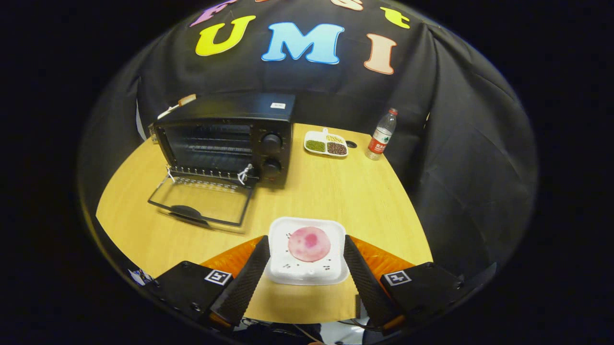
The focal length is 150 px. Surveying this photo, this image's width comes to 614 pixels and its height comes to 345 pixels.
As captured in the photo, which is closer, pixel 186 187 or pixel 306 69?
pixel 186 187

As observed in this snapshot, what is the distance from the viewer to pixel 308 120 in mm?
700

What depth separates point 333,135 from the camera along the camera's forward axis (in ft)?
2.002

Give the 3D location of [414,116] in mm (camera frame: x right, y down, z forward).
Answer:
(544, -357, 619)

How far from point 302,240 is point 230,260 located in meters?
0.195

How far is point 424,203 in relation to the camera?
0.600 m

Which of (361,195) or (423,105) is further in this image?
(423,105)

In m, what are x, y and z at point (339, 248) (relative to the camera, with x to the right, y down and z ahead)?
(0.053, 0.159, 0.256)

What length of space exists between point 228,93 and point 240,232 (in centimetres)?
68.6

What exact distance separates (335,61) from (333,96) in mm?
205

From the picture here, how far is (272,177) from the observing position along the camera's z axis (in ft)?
1.104

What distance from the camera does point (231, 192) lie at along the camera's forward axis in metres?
0.333

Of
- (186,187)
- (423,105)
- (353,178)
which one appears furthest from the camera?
(423,105)

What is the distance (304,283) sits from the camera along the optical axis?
0.189 metres

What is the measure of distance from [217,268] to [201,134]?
0.477 m

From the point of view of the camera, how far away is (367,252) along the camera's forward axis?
10.2 centimetres

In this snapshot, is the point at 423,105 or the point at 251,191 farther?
the point at 423,105

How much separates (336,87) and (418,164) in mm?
612

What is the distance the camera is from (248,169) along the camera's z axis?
0.321 metres

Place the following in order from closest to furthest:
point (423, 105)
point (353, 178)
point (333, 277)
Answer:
point (333, 277) → point (353, 178) → point (423, 105)

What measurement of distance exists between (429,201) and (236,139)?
2.827ft

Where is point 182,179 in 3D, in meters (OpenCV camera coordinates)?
(-0.365, 0.015, 0.321)

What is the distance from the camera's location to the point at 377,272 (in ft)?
0.236
